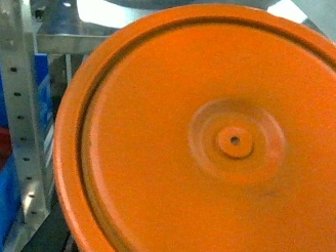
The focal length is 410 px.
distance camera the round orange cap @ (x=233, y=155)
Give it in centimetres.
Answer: ~6.7 cm.
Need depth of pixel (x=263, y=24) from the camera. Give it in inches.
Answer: ~2.6 in.
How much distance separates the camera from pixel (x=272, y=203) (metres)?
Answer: ~0.069 m.
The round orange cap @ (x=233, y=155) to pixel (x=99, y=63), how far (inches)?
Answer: ~1.0 in.
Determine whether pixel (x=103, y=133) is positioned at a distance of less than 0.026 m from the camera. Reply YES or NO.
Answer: NO.
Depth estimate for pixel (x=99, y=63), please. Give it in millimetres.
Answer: ~65 mm.
